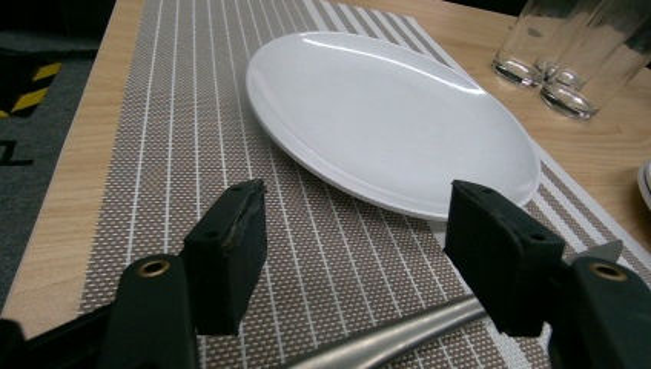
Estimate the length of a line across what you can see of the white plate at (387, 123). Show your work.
Physical size ≈ 19.0 cm
Opposite edges: (247, 69), (538, 185)
Apparent size = √((538 - 247)² + (185 - 69)²) = 313 px
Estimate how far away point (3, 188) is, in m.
0.81
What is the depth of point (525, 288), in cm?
7.0
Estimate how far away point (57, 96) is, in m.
1.08
